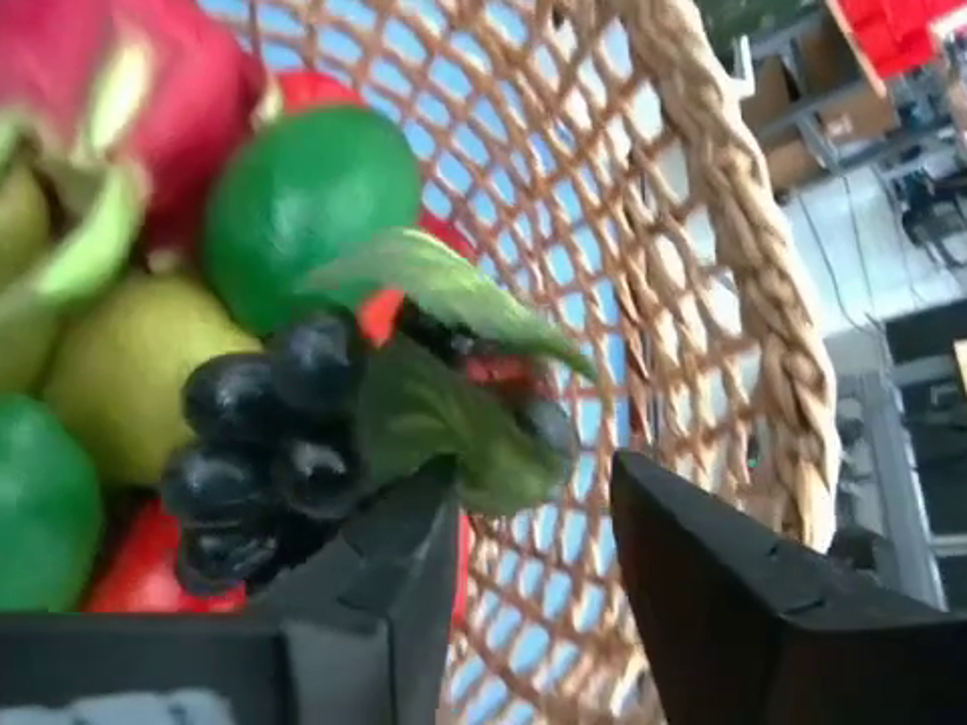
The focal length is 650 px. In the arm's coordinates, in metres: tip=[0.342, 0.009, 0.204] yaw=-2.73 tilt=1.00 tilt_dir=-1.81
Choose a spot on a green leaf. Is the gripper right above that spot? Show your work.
Green leaf: at (436, 411)
Spot straight below the gripper: (532, 476)
Error right in the picture ≈ -0.015 m
Error up in the picture ≈ 0.010 m
Picture right, in the arm's axes = (cos(yaw), sin(yaw)) = (cos(-2.73), sin(-2.73)) = (-0.916, -0.400)
Picture up, in the arm's axes = (-sin(yaw), cos(yaw)) = (0.400, -0.916)
Move = error right * picture right + error up * picture up = -0.015 * (-0.916, -0.400) + 0.010 * (0.400, -0.916) = (0.018, -0.003) m
New position = tip + move = (0.342, 0.009) + (0.018, -0.003) = (0.360, 0.006) m
Distance to move = sqrt(0.018^2 + (-0.003)^2) = 0.018 m
Lined up (within 0.02 m)? 0.018 < 0.02, so yes
